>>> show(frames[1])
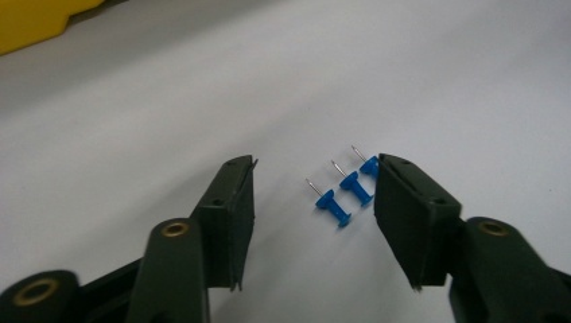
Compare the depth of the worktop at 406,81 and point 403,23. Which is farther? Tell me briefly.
Probably point 403,23.
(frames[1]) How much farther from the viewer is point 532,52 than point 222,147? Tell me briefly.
Just about 4.2 centimetres.
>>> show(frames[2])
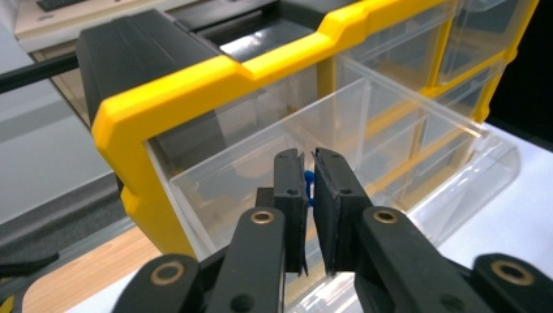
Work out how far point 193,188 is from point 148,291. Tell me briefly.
Roughly 7.6 centimetres.
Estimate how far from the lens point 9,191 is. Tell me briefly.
122.1 centimetres from the camera.
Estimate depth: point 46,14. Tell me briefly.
The camera is 107.9 centimetres from point 46,14.
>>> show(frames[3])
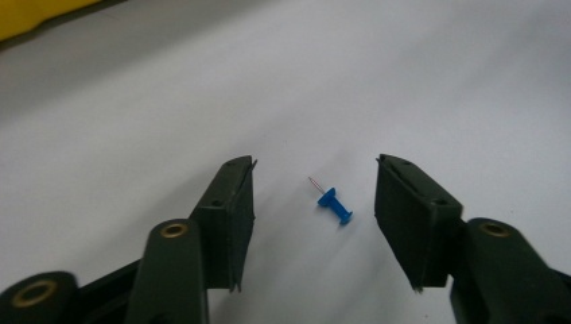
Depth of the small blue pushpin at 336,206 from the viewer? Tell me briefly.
Looks like 11.8 centimetres.
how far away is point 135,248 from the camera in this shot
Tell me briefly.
The camera is 10.7 centimetres from point 135,248.
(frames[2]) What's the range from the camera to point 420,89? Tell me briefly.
I'd estimate 25.8 centimetres.
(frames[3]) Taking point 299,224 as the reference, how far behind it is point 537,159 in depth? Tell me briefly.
Roughly 2.4 centimetres farther from the camera.
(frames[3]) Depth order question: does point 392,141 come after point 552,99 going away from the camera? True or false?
False
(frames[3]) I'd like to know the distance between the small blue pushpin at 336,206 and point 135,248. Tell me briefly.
7.8 centimetres or so.
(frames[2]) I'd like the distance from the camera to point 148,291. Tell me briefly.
Maybe 5.3 centimetres.
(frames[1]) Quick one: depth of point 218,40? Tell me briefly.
Its depth is about 16.7 centimetres.
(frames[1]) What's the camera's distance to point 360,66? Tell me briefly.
Somewhere near 16.2 centimetres.
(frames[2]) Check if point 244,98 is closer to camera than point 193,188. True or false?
False
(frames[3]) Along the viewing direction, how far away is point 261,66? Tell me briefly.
Roughly 16.1 centimetres.
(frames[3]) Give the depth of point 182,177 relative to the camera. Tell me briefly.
Estimated at 12.3 centimetres.
